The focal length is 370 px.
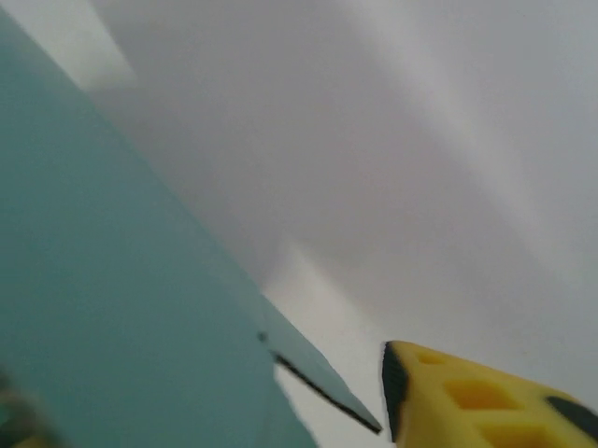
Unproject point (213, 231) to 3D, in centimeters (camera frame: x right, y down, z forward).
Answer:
(-4.8, 0.4, 20.2)

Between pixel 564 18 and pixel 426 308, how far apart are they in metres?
0.209

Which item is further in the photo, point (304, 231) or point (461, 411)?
point (304, 231)

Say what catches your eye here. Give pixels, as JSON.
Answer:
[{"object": "teal card", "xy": [104, 307]}]

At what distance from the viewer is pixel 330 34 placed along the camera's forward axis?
0.716ft

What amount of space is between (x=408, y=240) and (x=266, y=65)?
0.132m

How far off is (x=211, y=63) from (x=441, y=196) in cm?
15.6

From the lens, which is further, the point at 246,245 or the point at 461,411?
the point at 246,245

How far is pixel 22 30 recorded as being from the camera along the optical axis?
0.201 metres

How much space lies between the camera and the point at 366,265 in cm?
20.9

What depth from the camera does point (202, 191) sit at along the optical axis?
8.00 inches

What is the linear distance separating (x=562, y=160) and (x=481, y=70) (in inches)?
2.98

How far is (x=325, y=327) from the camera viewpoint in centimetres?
20.4

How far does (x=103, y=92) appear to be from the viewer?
7.96 inches

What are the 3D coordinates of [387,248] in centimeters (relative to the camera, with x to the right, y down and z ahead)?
(5.0, 1.5, 21.1)

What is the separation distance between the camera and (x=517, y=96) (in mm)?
227

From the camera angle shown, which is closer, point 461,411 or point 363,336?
point 461,411

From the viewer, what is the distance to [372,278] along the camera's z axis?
0.209 m
